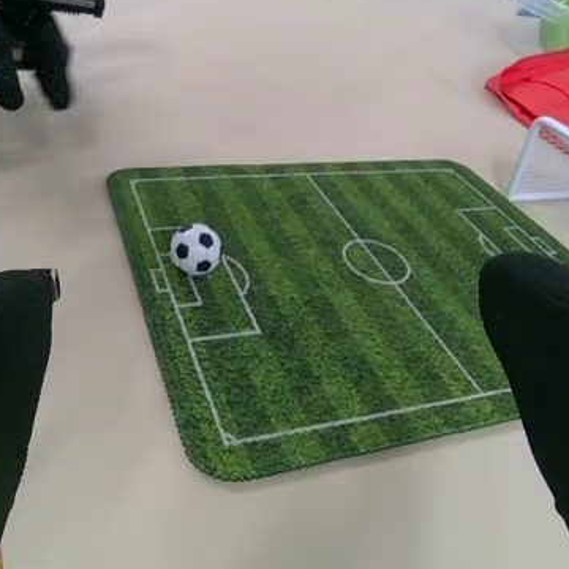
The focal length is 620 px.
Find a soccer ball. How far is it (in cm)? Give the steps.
Location: (195, 247)
Opposite edges: (195, 223), (195, 275)
Span in pixels = 275 − 223 = 52 px
True span ≈ 2.2 cm
Depth = focal length × true span / span in pixels = 620 × 2.2 / 52 = 26.2 cm
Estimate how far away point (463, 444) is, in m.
0.21
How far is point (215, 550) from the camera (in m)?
0.17
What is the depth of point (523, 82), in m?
0.56
